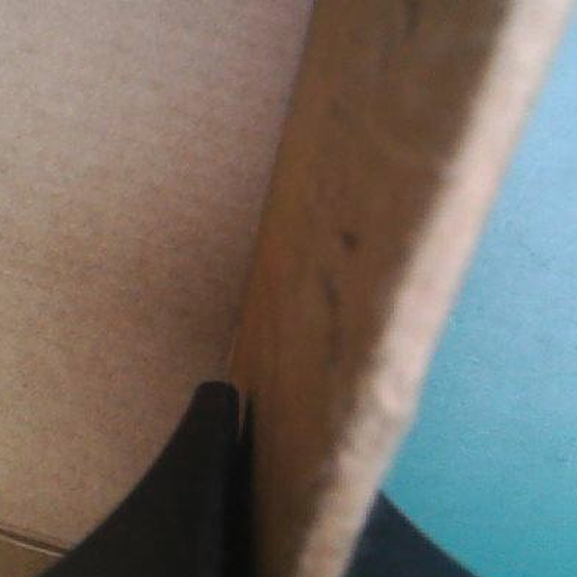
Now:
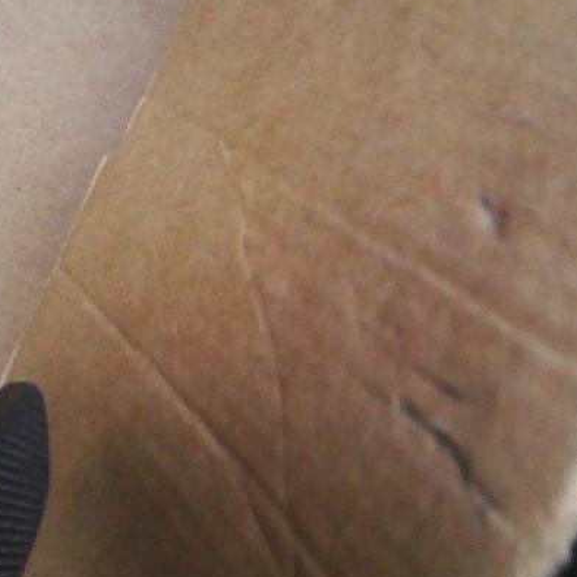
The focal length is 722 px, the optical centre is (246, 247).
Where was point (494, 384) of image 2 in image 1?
moved
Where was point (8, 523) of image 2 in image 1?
on the gripper
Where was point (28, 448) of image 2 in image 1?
on the gripper
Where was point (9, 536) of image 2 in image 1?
on the gripper
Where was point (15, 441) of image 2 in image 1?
on the gripper
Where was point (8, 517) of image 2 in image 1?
on the gripper
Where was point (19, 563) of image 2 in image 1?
on the gripper
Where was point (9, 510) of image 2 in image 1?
on the gripper
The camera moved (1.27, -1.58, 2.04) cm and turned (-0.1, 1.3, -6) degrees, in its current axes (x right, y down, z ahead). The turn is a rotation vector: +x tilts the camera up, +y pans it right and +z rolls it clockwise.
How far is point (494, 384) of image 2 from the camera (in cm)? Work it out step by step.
Same point in image 1: it moved, so can't triangulate
Estimated depth ≈ 7.5 cm
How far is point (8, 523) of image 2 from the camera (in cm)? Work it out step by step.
Same point in image 1: it moves with the camera, so can't triangulate
Estimated depth ≈ 10.4 cm
